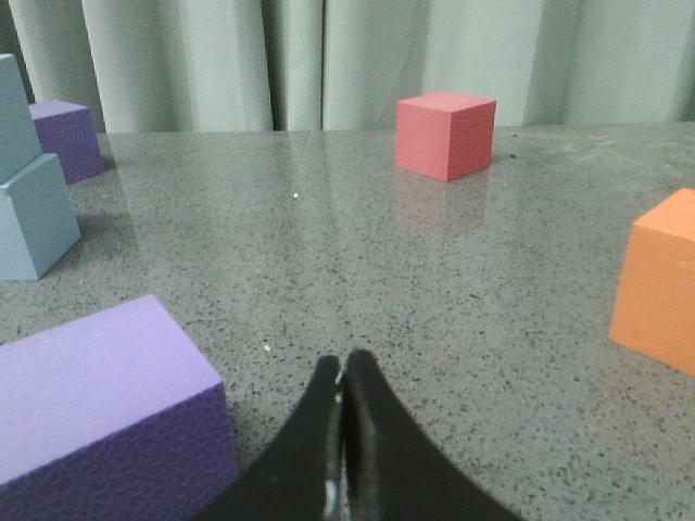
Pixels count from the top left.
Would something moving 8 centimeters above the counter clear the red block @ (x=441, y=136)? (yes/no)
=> yes
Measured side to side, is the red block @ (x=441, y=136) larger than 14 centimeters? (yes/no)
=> no
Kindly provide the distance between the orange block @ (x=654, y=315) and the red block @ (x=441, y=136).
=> 24.8 centimeters
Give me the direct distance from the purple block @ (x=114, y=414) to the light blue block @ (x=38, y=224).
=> 23.2 centimeters
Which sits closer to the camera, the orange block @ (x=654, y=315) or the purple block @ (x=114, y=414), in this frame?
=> the purple block
